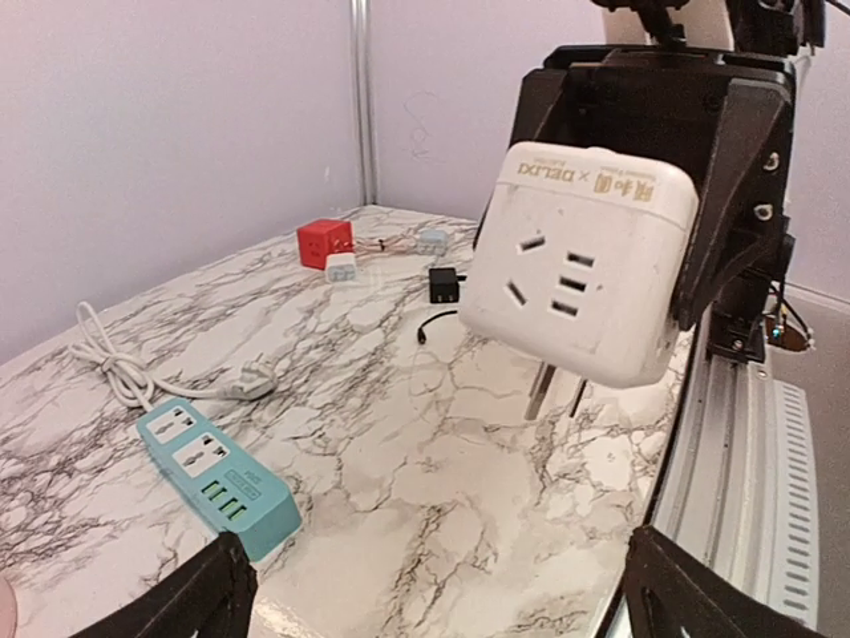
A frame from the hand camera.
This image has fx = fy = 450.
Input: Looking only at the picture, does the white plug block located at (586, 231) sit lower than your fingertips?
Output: No.
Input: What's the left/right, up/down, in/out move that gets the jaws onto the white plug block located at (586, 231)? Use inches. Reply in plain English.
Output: 1.4 inches to the right, 2.6 inches up and 1.7 inches forward to reach the white plug block located at (586, 231).
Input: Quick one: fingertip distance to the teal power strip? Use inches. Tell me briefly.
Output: 7.7 inches from the fingertips.
